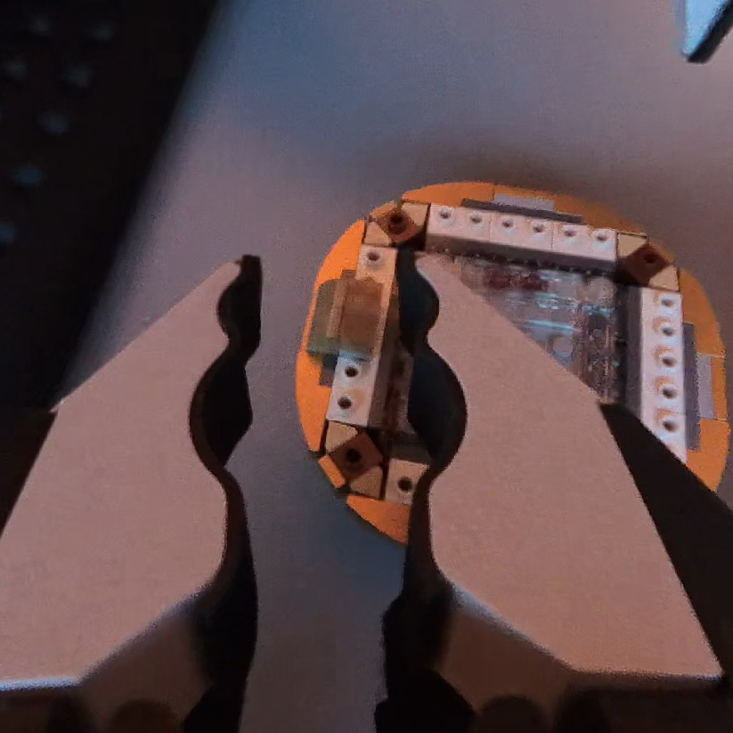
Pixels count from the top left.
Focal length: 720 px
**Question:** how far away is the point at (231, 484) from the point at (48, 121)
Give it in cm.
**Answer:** 19.3

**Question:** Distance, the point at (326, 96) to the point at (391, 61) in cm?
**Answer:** 3.1

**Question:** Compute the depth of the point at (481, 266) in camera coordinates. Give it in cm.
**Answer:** 18.1

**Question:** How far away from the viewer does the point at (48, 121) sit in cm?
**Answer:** 22.7

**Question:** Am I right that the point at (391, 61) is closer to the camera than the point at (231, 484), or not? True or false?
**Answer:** false

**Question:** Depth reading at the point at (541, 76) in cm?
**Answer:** 26.7

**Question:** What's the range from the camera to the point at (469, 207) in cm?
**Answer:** 18.8

